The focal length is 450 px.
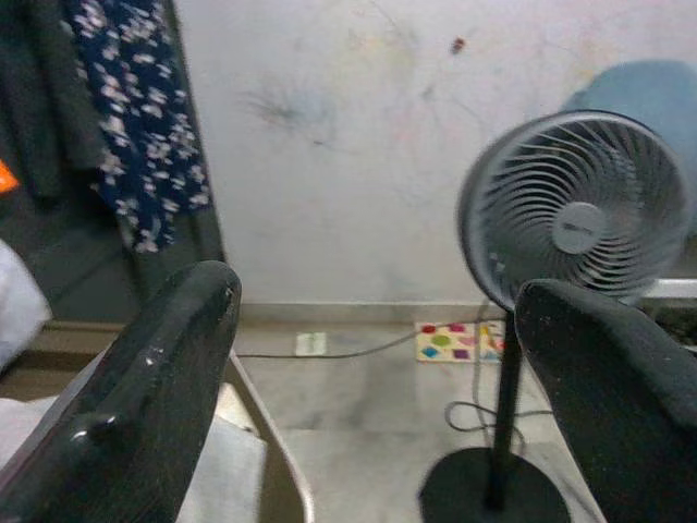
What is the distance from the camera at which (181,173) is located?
1.03 meters

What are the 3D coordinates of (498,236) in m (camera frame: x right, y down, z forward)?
(0.179, -0.027, 0.535)

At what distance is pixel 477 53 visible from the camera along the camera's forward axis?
3.691ft

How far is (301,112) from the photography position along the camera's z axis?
3.995 feet

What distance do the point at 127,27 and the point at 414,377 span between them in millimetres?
1040

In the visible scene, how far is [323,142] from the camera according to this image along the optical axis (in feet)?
4.08

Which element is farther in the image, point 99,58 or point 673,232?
point 99,58

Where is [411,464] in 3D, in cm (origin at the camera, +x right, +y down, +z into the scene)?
(13.2, 44.5, 95.8)

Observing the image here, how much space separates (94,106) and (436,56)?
2.640 ft

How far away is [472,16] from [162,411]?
124.9 centimetres

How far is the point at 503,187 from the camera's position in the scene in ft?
1.69

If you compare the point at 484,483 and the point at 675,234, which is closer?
the point at 675,234

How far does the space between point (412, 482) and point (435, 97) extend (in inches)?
36.72

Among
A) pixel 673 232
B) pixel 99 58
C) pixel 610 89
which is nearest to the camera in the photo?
pixel 673 232

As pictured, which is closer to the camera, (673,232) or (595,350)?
(595,350)

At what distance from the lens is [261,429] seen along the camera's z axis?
338 millimetres

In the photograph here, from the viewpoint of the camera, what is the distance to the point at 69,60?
0.69 meters

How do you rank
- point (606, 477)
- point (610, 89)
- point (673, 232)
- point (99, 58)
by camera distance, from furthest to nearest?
point (610, 89), point (99, 58), point (673, 232), point (606, 477)

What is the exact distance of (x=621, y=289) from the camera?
53.5 cm

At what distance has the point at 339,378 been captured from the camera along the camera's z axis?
121.0 centimetres

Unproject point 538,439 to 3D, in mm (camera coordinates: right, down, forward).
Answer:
(427, 410, 1001)

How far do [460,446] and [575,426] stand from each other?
3.323 ft

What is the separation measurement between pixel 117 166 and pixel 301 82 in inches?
23.05
